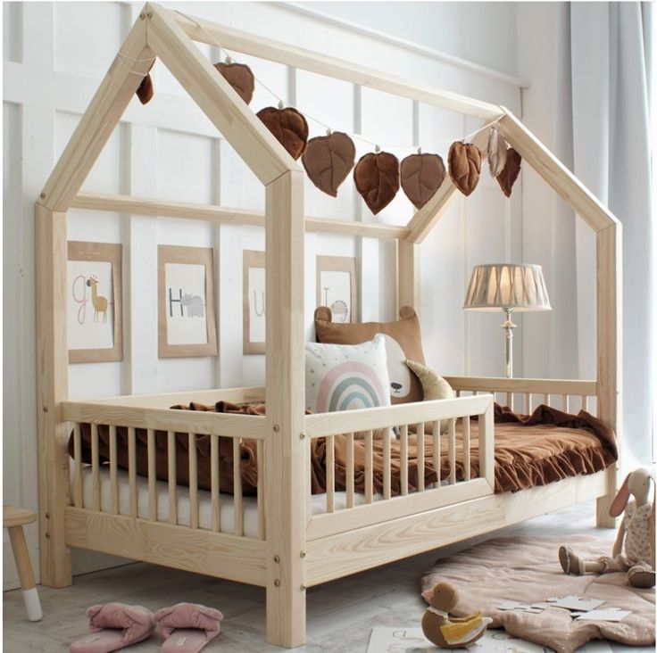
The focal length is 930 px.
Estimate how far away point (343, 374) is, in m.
3.020
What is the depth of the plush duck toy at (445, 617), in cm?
200.8
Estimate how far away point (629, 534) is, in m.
2.576
